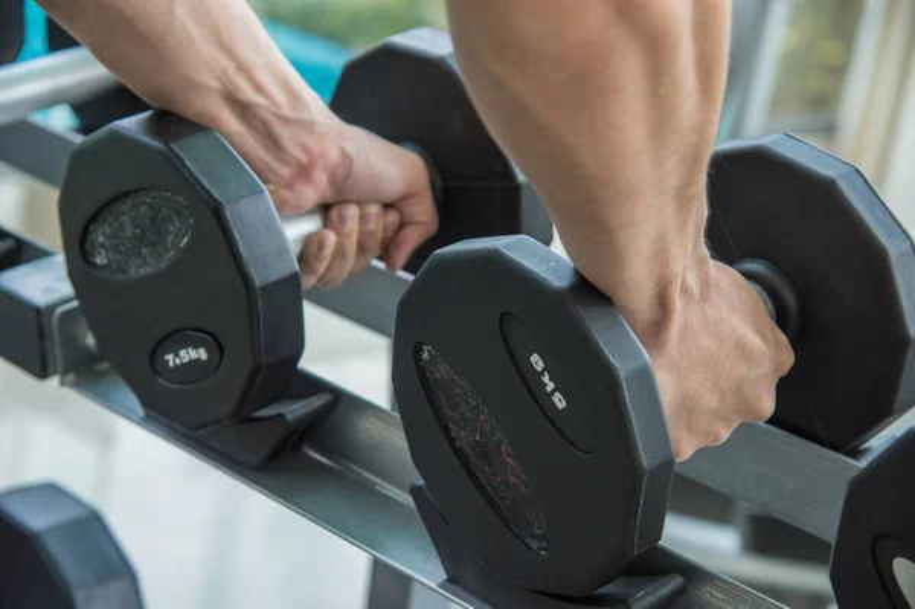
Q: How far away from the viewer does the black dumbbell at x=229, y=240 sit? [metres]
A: ~0.853 m
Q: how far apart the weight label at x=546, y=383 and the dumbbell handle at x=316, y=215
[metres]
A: ~0.295 m
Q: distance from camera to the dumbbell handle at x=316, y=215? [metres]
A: ~1.004 m
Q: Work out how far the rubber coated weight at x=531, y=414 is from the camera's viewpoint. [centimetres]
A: ~75.5 cm
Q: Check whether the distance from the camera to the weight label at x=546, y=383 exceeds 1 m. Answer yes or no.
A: no
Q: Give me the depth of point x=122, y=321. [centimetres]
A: ~90.1 cm
